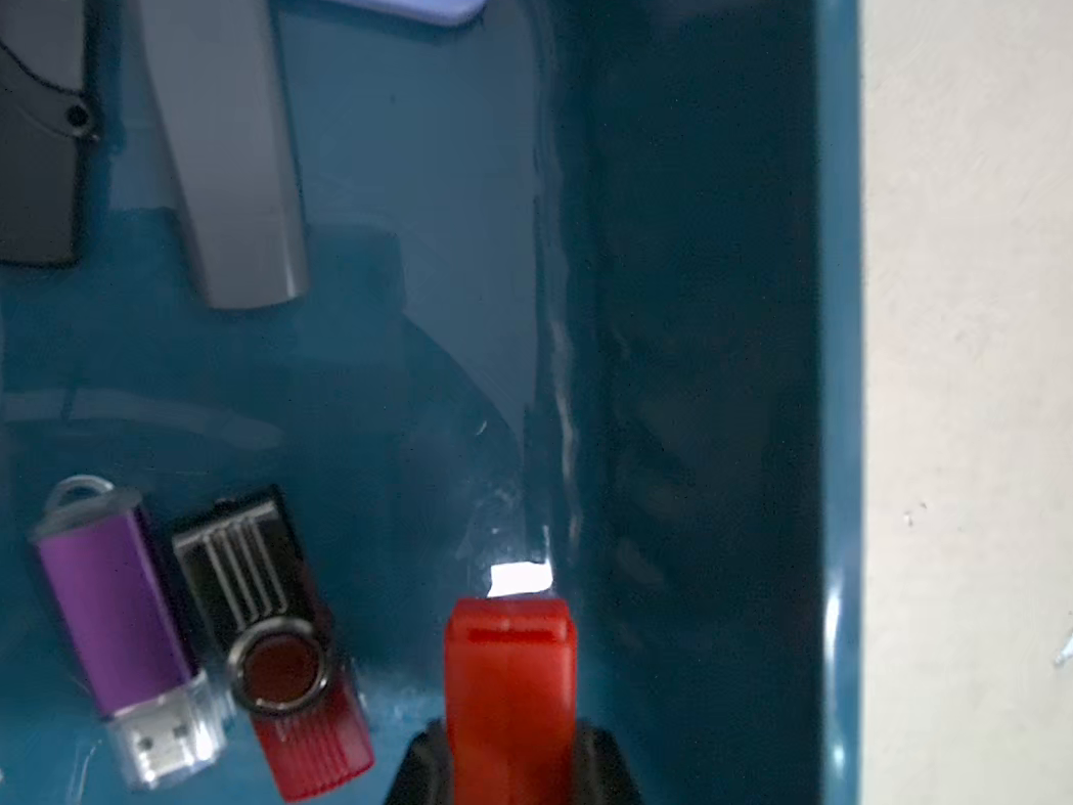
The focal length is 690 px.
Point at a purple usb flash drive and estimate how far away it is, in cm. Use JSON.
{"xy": [155, 698], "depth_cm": 11.8}
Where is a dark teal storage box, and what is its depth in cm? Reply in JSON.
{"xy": [559, 374], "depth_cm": 13.0}
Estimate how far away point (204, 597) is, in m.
0.116
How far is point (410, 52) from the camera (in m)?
0.119
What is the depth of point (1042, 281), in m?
0.157
